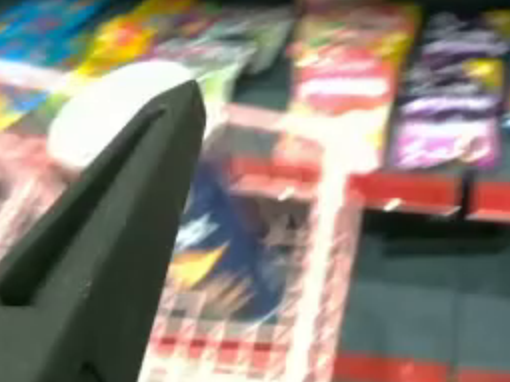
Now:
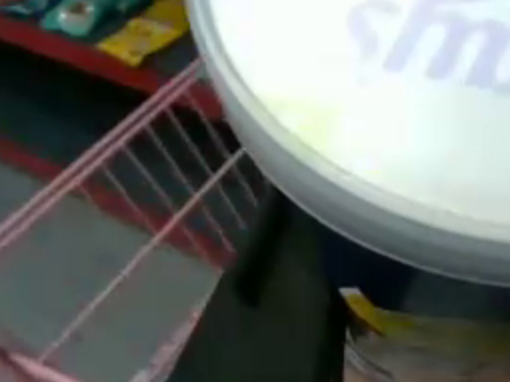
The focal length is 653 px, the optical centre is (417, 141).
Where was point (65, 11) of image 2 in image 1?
out of view
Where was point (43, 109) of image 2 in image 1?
out of view
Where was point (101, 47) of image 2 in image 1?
out of view
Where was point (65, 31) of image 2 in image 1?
out of view
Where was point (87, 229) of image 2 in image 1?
out of view
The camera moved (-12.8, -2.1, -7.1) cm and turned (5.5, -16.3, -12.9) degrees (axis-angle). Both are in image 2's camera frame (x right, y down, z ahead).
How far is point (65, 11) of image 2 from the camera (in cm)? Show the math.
Same point in image 1: out of view, so can't triangulate
Depth ≈ 114.9 cm
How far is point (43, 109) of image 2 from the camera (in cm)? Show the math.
Same point in image 1: out of view, so can't triangulate
Depth ≈ 165.7 cm
